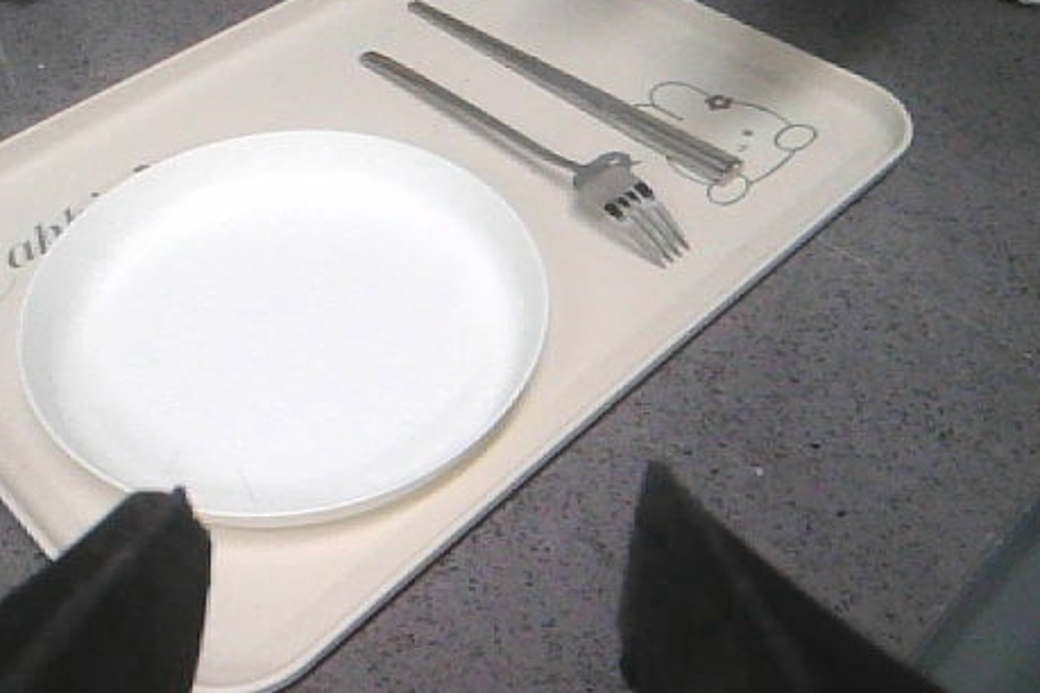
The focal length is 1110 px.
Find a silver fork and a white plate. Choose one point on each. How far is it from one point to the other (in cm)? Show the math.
Silver fork: at (608, 186), depth: about 43.6 cm
White plate: at (286, 322), depth: about 40.4 cm
Offset in the image plane: about 13.4 cm
Depth offset = 43.6 - 40.4 = 3.2 cm
Total distance = sqrt(offset in the image plane^2 + depth offset^2) = sqrt(13.4^2 + 3.2^2) = 13.8 cm
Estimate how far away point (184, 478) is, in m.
0.357
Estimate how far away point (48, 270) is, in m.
0.404
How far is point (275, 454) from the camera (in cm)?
36.4
